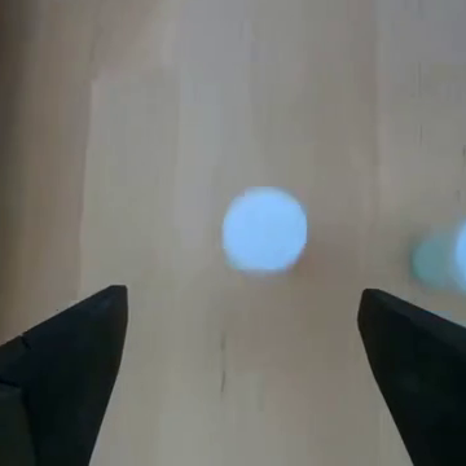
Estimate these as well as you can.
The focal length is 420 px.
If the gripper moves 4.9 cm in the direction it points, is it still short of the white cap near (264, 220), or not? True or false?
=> False.
